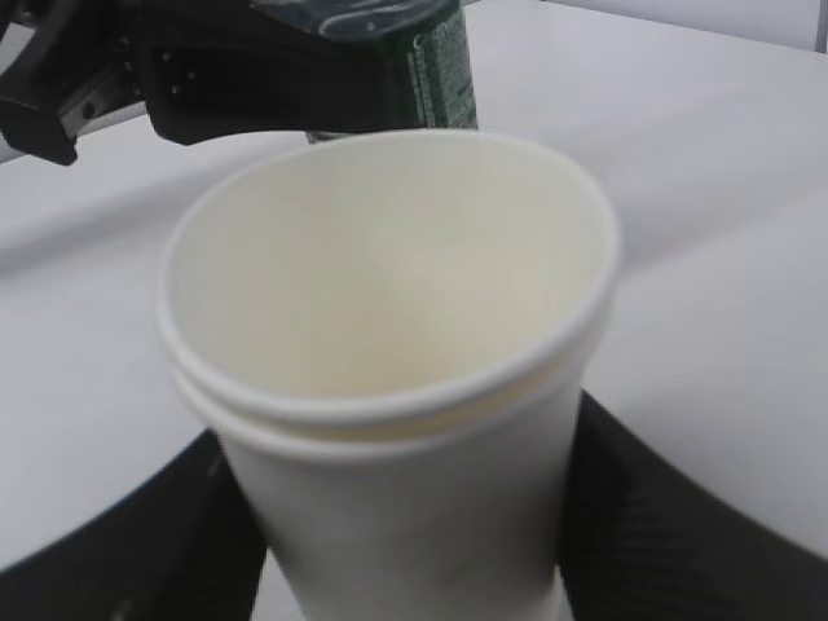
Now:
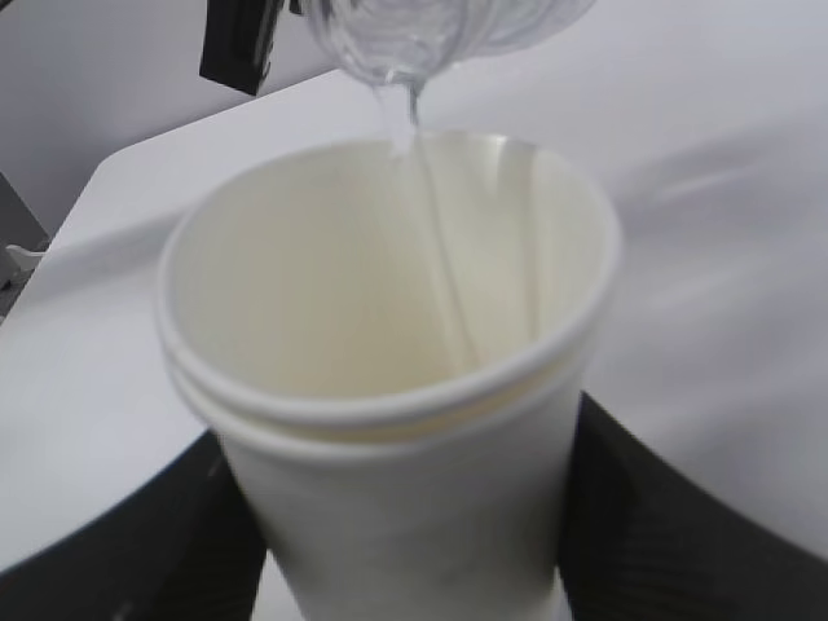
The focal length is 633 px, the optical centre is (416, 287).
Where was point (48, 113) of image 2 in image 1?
out of view
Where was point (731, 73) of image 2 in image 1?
[571, 93]
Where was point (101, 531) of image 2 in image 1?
on the gripper
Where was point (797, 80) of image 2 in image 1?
[624, 98]
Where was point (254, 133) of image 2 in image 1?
[126, 152]
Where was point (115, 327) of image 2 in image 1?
out of view
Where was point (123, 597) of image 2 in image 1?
on the gripper
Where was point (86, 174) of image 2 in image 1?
out of view
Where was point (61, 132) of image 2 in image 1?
out of view
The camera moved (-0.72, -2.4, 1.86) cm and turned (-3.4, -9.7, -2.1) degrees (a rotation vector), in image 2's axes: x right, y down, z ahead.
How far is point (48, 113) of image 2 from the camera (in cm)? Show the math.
Match in image 1: out of view, so can't triangulate
Depth: about 66.9 cm
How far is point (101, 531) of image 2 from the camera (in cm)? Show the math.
Match in image 1: it moves with the camera, so can't triangulate
Depth: about 7.5 cm
